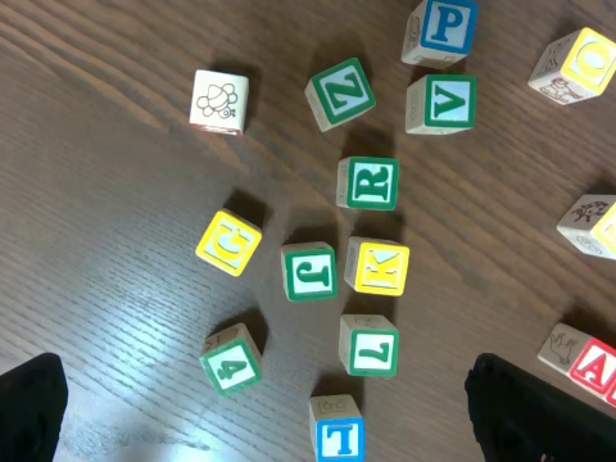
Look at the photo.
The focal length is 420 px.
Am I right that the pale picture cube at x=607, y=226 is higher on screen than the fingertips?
yes

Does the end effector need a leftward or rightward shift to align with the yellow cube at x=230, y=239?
left

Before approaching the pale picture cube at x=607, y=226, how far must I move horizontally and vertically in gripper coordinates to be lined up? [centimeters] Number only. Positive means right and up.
(20.9, -3.5)

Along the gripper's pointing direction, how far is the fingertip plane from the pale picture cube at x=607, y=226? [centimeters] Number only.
15.6

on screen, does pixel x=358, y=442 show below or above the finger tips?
below

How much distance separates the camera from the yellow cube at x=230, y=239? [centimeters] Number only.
24.6

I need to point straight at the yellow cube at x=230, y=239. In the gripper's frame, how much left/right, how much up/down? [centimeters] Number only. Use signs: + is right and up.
(-1.9, -4.0)

